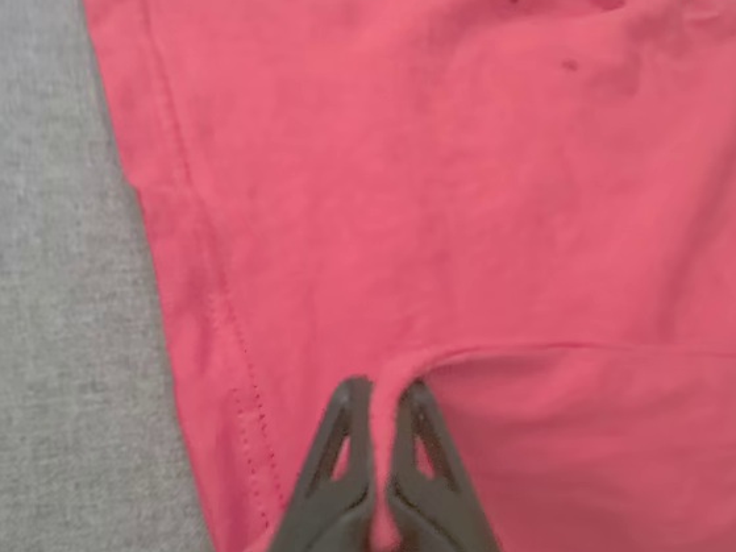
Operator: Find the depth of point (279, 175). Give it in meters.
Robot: around 0.175 m
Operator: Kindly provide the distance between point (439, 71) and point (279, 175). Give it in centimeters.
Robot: around 7.5 cm
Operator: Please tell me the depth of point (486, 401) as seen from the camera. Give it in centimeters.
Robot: around 12.2 cm
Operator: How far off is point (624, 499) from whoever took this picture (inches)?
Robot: around 5.3 in
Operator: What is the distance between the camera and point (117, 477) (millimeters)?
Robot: around 128 mm
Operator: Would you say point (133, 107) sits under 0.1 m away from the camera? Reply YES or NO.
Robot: NO
